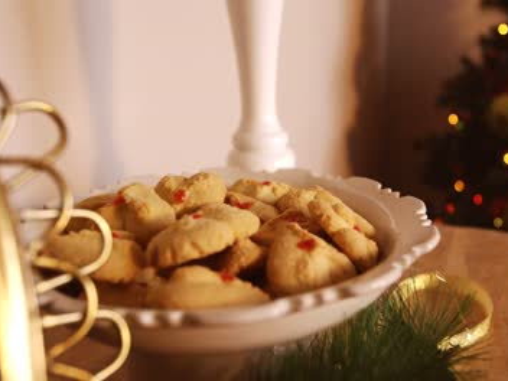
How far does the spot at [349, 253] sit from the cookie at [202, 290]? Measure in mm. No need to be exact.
109

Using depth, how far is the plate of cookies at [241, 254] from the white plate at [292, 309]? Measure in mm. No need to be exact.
75

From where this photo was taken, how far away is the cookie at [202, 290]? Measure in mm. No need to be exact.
547

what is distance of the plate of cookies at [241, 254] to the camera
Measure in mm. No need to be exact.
593

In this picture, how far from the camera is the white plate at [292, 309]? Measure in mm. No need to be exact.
531

